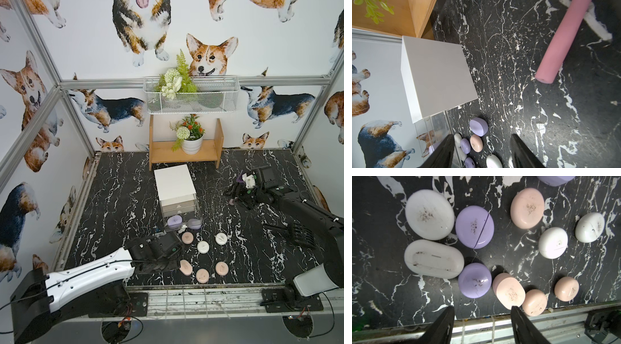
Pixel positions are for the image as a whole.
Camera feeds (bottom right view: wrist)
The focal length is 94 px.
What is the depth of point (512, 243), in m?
0.155
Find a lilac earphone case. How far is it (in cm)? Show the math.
Pixel: (474, 279)
Edges: (465, 295), (484, 265)
Apparent span = sqrt((484 - 465)^2 + (295 - 265)^2) = 36 px
True span: about 4.9 cm
Depth = focal length * true span / apparent span = 94 * 4.9 / 36 = 12.8 cm
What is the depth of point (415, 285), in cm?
13.1
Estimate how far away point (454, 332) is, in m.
0.164
